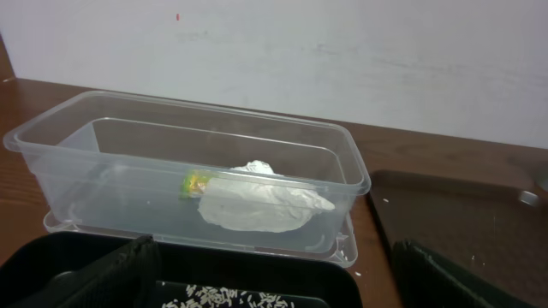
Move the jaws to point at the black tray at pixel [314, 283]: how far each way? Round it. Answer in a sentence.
Adjust 3 cm to the right and 14 cm down.
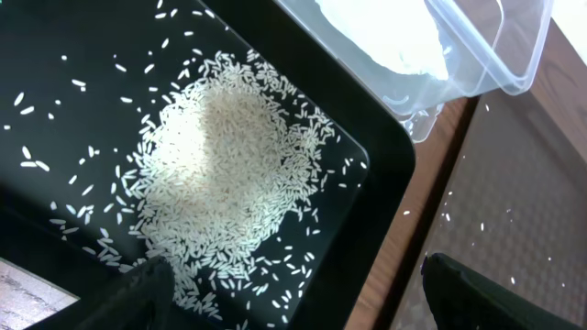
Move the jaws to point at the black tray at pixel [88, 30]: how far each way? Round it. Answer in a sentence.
Adjust 12 cm to the left and 7 cm up.
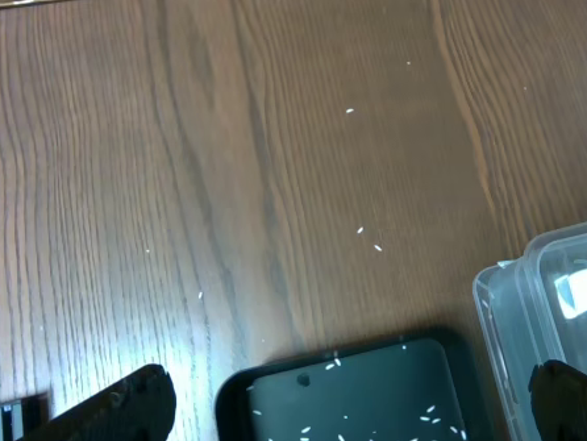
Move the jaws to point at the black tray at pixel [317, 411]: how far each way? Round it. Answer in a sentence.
Adjust 2 cm to the left and 19 cm down.
